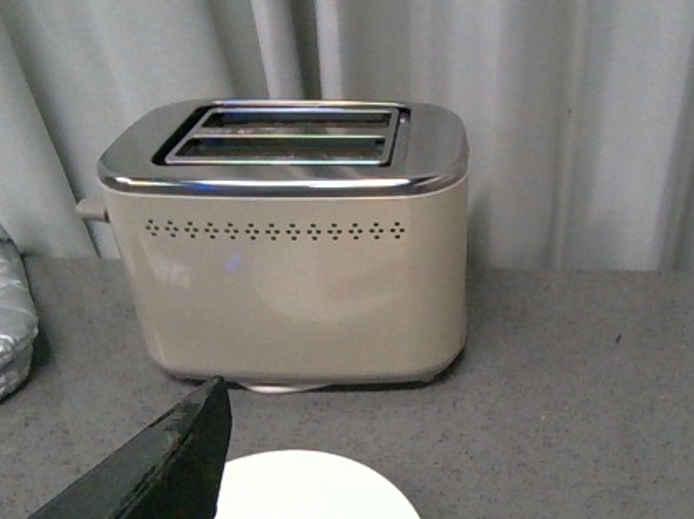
How far forward, along the gripper's axis, is the plate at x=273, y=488 from the tips of the jaws?
(a) 11.6 cm (b) 21.4 cm (c) 39.4 cm
-> (b) 21.4 cm
gripper to the plate: go left or go right?
(a) right (b) left
-> (b) left
Measure how far the plate sits above or below the gripper's centerline in the wrist view.
(a) 27.8 cm up (b) 27.8 cm down
-> (b) 27.8 cm down
